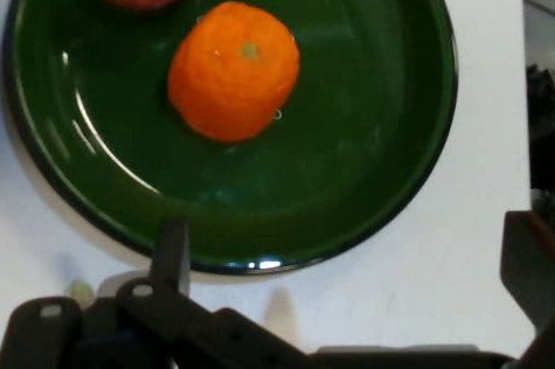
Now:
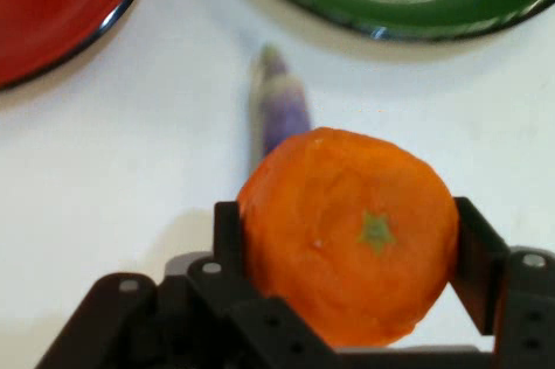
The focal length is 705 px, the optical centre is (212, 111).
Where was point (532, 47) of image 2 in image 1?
[384, 246]
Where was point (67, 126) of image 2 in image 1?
out of view
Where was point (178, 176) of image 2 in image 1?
out of view
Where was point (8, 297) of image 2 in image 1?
out of view
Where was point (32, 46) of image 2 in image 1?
out of view
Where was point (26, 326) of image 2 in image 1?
out of view
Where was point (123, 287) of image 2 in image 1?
on the gripper
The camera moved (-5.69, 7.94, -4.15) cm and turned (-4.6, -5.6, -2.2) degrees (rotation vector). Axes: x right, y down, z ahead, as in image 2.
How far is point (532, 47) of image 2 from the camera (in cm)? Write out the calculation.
In image 1: (384, 246)
Lens distortion: small
Without the rotation = (384, 246) rotated by (4.6, 5.6, 2.2) degrees = (452, 199)
Parallax in y = 199 - 47 = 152 px
Pixels from centre = 199 - 111 = 88 px
Depth = (focal length * move down - pixels from centre * move ahead) / parallax = (705 * 7.94 - 88 * (-4.15)) / 152 = (5597.7 - (-365.2)) / 152 = 5962.9 / 152 = 39.2 cm
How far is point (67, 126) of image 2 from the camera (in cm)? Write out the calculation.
In image 1: out of view, so can't triangulate
Estimated depth: about 37.1 cm
